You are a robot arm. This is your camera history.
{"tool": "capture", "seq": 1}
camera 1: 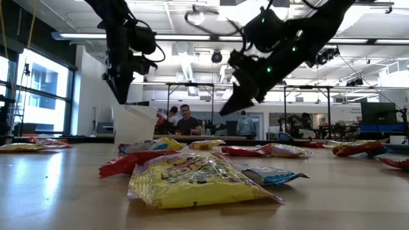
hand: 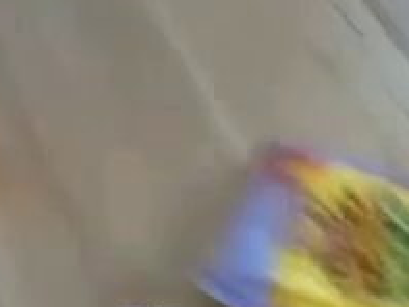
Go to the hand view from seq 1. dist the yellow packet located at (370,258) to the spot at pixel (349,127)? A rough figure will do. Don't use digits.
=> Seven centimetres
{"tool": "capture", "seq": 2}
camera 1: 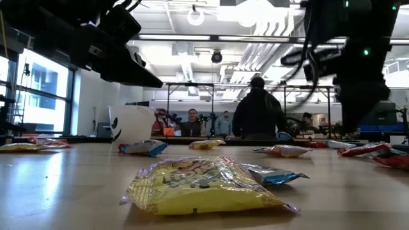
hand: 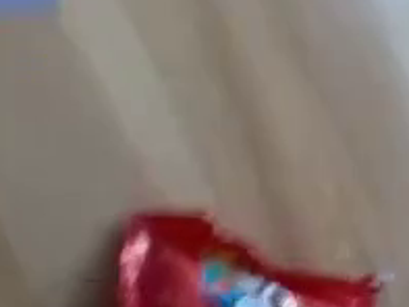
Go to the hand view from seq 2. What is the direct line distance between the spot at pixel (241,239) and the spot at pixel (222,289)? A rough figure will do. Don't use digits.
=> Two centimetres
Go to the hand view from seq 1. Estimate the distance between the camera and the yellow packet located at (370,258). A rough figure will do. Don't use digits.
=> Twenty centimetres
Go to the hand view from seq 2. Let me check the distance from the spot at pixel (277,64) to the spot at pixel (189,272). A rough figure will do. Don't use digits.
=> Six centimetres
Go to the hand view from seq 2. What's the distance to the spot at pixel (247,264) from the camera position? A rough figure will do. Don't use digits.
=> Sixteen centimetres
